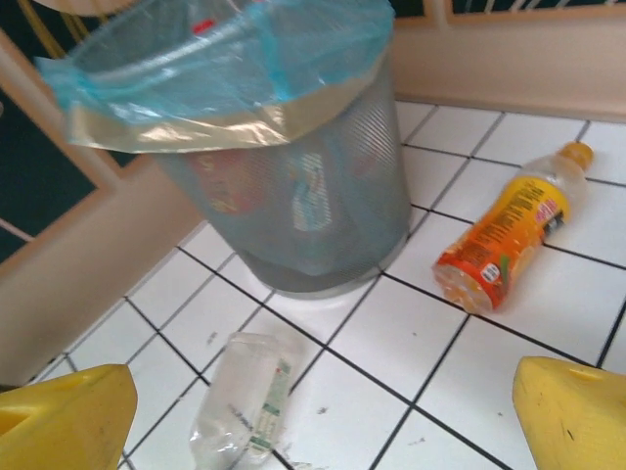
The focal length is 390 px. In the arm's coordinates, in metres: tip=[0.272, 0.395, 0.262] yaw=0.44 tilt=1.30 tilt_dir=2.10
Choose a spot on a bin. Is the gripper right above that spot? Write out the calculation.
Bin: at (293, 185)
Where the gripper would land: below the picture
Offset right in the picture ≈ -0.046 m
Offset up in the picture ≈ 0.208 m
Picture right, in the arm's axes = (cos(yaw), sin(yaw)) = (cos(0.44), sin(0.44)) = (0.905, 0.426)
Picture up, in the arm's axes = (-sin(yaw), cos(yaw)) = (-0.426, 0.905)
Move = offset right · picture right + offset up · picture up = -0.046 · (0.905, 0.426) + 0.208 · (-0.426, 0.905) = (-0.130, 0.169) m
Target = tip + move = (0.272, 0.395) + (-0.130, 0.169) = (0.142, 0.564) m
Length of the move = √((-0.130)² + 0.169²) = 0.213 m
Lined up (within 0.02 m)? 0.213 ≥ 0.02, so no
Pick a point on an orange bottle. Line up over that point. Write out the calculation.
Orange bottle: at (503, 245)
Where the gripper would land: below the picture
Offset right in the picture ≈ 0.102 m
Offset up in the picture ≈ 0.186 m
Picture right, in the arm's axes = (cos(yaw), sin(yaw)) = (cos(0.44), sin(0.44)) = (0.905, 0.426)
Picture up, in the arm's axes = (-sin(yaw), cos(yaw)) = (-0.426, 0.905)
Move = offset right · picture right + offset up · picture up = 0.102 · (0.905, 0.426) + 0.186 · (-0.426, 0.905) = (0.013, 0.212) m
Target = tip + move = (0.272, 0.395) + (0.013, 0.212) = (0.285, 0.607) m
Length of the move = √(0.013² + 0.212²) = 0.212 m
Lined up before moving (within 0.02 m)? 0.212 ≥ 0.02, so no
